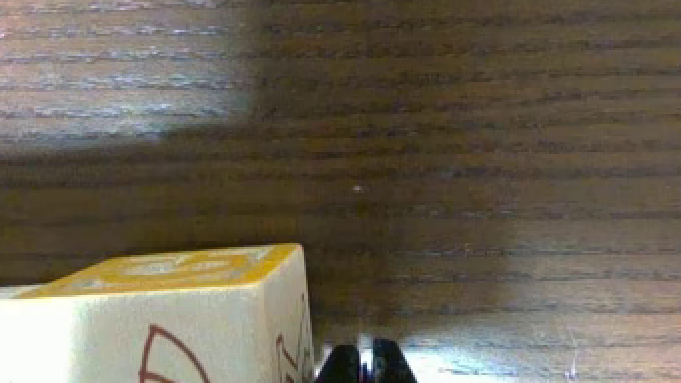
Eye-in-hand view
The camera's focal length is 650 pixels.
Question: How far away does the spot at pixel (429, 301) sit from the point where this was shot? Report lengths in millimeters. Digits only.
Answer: 102

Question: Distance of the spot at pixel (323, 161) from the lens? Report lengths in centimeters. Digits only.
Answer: 9.7

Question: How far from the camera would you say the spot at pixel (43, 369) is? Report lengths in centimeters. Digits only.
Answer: 7.2

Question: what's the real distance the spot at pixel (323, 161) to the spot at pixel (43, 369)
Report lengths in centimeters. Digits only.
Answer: 4.6

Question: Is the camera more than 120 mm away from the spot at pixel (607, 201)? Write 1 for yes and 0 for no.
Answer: 0

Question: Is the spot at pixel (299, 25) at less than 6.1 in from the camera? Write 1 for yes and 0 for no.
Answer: 1

